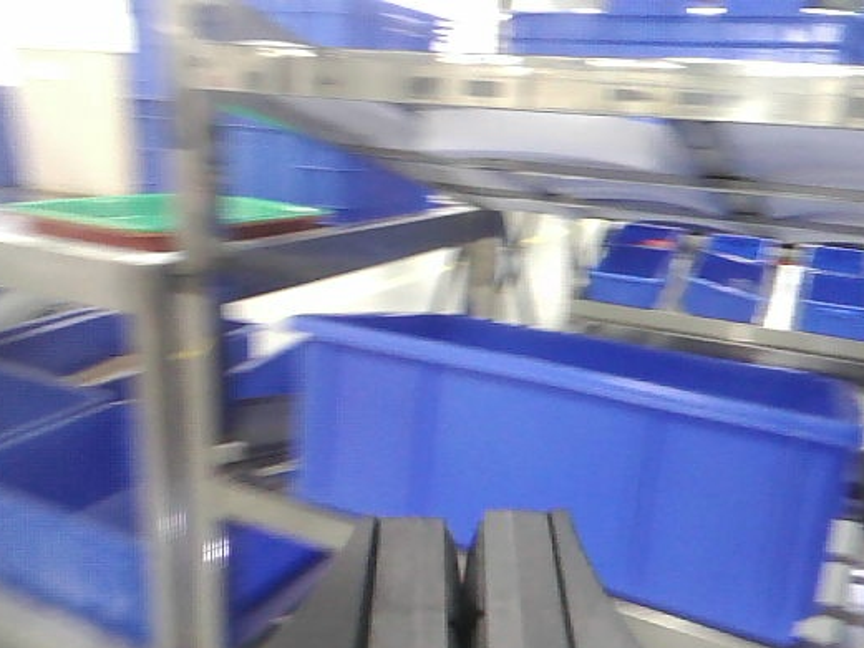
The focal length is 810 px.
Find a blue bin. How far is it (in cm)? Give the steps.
Location: (453, 418)
Opposite edges: (305, 371), (832, 519)
Apparent size = √((832 − 305)² + (519 − 371)²) = 547 px
Actual size ≈ 44.1 cm
Depth = focal length × actual size ÷ apparent size = 810 × 44.1 ÷ 547 = 65.3 cm
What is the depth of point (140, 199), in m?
1.079
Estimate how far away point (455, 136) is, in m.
0.772
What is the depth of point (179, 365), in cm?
82.6
